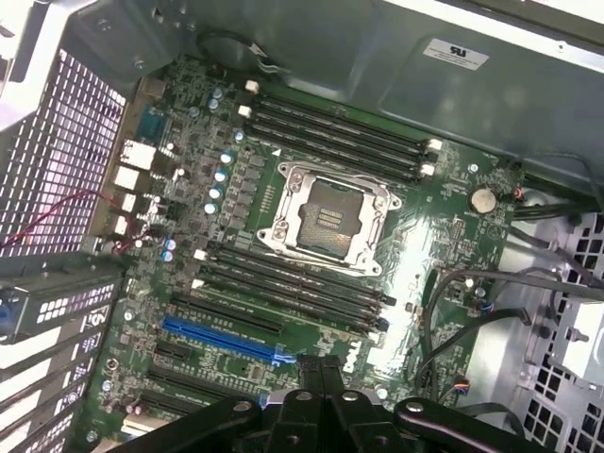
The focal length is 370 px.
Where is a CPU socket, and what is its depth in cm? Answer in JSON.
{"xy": [330, 217], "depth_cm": 29.9}
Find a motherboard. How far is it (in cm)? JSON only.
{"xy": [286, 224], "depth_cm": 29.6}
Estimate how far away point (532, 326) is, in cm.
31.7
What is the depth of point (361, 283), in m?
0.30
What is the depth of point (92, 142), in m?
0.24
